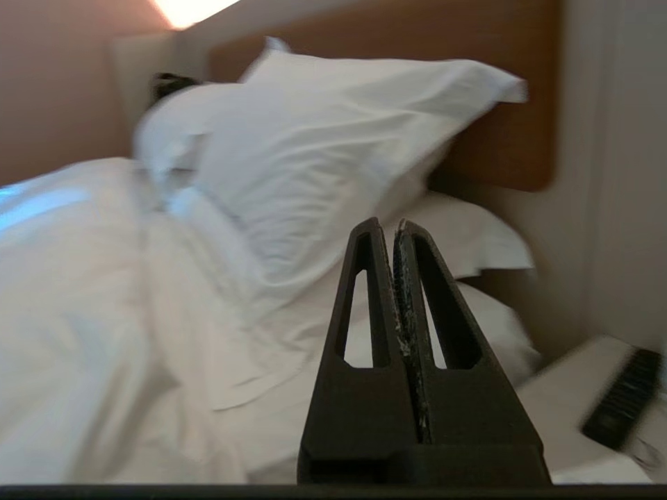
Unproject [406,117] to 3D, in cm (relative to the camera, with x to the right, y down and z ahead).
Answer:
(10.0, -18.1, 60.7)

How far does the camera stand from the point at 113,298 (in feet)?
1.81

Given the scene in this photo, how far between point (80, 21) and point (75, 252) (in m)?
2.11

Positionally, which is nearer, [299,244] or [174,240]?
[299,244]

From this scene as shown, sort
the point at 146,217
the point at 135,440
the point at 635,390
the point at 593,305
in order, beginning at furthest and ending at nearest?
the point at 146,217
the point at 593,305
the point at 635,390
the point at 135,440

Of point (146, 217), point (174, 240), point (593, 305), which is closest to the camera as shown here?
point (593, 305)

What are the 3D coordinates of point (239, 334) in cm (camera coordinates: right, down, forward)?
(-12.8, 11.6, 62.3)

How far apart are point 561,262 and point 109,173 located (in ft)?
4.47

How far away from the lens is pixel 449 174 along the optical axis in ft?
2.54

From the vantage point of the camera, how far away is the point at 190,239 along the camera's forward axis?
0.98 metres

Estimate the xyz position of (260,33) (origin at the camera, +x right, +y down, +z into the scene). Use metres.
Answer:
(-0.225, -0.678, 1.417)

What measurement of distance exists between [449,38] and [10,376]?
0.71 meters

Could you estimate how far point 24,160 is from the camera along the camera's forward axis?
2.33 metres

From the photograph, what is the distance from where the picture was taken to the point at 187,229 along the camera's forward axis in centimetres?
102.2

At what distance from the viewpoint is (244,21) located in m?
1.53

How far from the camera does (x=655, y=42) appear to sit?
47.9 centimetres

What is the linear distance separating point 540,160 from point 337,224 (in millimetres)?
307

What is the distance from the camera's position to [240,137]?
800 millimetres

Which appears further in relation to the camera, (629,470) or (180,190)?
(180,190)

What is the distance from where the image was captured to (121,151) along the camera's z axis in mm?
2550

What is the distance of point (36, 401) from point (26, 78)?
235.4 centimetres

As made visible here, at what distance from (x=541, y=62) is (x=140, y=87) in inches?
92.98

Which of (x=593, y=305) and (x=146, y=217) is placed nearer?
(x=593, y=305)
